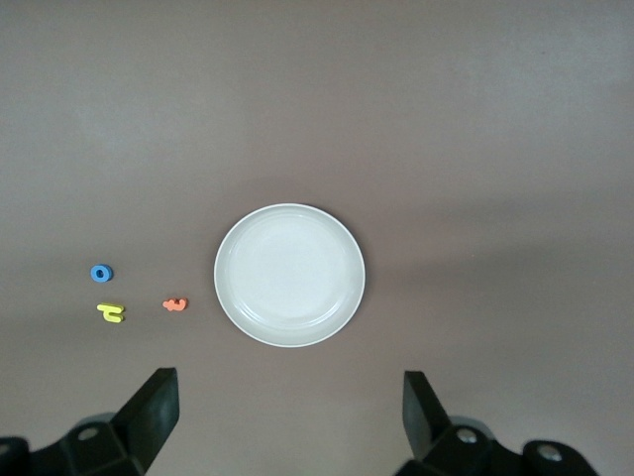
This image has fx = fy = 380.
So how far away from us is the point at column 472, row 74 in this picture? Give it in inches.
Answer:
18.5 in or so.
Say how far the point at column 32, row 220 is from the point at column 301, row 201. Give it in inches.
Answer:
About 14.3 in, straight-line.
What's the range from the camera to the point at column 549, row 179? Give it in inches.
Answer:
19.6 in or so.
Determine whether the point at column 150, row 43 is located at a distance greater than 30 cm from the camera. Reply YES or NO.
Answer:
YES
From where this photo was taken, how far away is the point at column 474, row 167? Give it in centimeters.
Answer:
Depth: 49.5 cm.
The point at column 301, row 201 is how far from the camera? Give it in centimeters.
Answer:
I'd estimate 50.6 cm.
